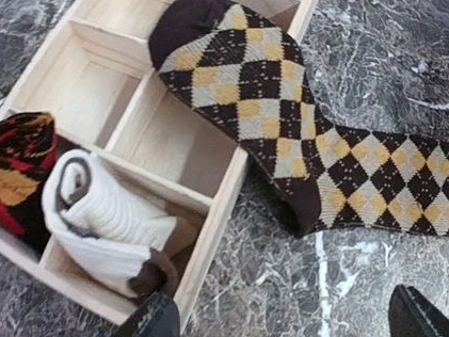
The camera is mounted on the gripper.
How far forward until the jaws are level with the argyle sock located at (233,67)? 0.134 m.
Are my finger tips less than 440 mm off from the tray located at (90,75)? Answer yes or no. Yes.
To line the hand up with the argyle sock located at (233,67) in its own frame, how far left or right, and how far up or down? Left: 0.028 m, up: 0.029 m.
